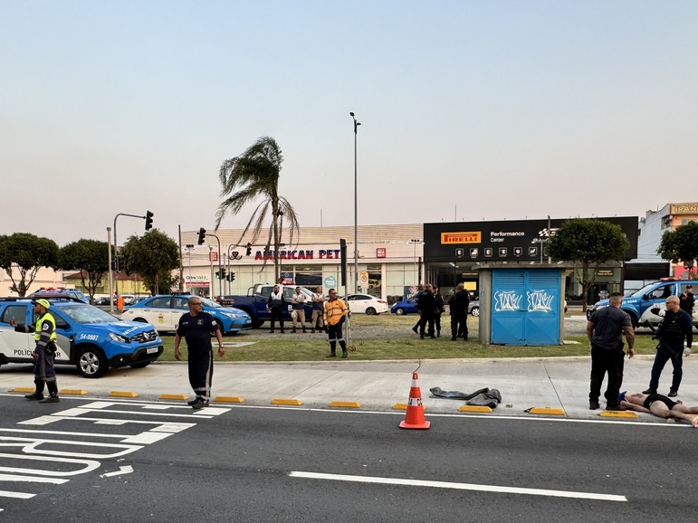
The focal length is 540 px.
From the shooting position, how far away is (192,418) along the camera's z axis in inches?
309

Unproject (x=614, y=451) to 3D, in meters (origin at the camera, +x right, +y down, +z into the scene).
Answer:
(2.98, 2.14, 5.99)

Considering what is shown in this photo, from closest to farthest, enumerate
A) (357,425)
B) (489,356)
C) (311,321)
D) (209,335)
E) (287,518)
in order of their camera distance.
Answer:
(287,518), (357,425), (209,335), (489,356), (311,321)

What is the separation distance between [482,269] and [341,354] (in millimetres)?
4698

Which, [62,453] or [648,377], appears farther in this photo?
[648,377]

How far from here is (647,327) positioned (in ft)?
61.2

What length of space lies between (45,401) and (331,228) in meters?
49.0

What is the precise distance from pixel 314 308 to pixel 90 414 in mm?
12692

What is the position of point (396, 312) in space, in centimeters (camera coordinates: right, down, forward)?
(290, 313, 3313)

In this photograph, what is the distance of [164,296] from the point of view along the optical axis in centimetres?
1912

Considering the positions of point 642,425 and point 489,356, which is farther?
point 489,356

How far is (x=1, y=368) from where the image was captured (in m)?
12.9

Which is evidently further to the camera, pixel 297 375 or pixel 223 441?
pixel 297 375

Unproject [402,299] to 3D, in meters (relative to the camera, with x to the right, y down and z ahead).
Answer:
(4.74, 3.33, 47.82)

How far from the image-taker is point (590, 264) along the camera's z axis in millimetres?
47896

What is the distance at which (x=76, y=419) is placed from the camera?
786 centimetres

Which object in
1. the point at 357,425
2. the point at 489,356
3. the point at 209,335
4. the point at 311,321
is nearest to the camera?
the point at 357,425

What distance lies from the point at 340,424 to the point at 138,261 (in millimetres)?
36901

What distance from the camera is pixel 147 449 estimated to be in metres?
6.34

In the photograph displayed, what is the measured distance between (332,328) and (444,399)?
4.91 m

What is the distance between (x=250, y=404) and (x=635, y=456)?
18.2 feet

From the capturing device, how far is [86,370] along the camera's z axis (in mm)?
11290

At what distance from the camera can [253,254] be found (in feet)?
178
